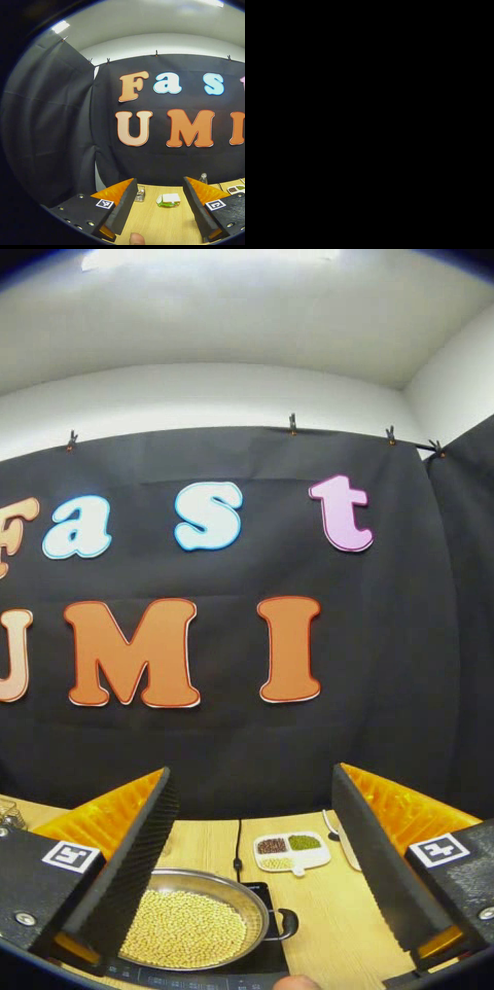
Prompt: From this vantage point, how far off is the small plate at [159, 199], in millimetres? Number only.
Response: 482

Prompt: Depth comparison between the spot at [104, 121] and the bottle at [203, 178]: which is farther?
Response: spot at [104, 121]

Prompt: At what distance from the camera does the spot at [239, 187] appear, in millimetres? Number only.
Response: 256

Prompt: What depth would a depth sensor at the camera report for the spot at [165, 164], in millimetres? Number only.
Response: 718

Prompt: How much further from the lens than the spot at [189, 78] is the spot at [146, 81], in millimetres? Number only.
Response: 160

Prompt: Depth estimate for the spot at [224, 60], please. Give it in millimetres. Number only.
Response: 478

